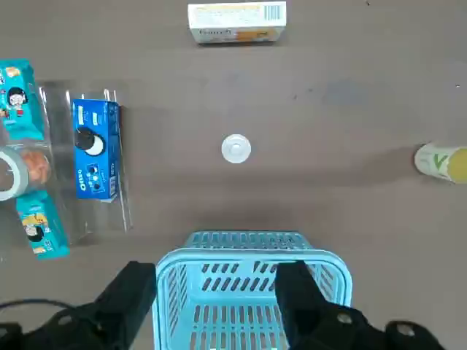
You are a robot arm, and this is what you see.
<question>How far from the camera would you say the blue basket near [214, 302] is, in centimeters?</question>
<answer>63.4 centimeters</answer>
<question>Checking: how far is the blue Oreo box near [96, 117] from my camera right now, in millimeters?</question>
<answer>478 millimeters</answer>
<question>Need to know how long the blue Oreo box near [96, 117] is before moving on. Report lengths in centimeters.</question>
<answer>17.2 centimeters</answer>
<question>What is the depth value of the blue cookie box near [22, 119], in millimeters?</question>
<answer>437 millimeters</answer>
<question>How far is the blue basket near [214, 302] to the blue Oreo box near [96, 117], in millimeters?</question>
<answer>458 millimeters</answer>
